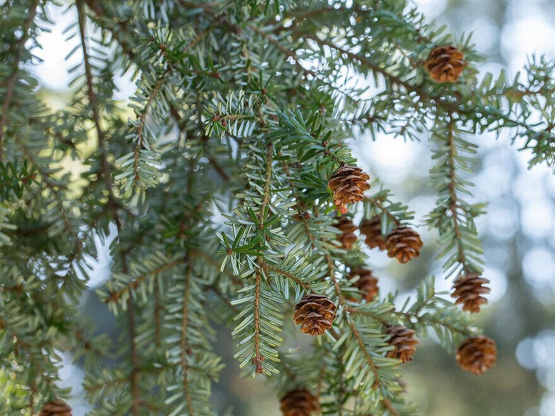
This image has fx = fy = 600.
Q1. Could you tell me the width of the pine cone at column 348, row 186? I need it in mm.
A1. 16 millimeters

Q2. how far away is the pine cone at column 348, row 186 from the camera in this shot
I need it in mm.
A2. 254 millimeters

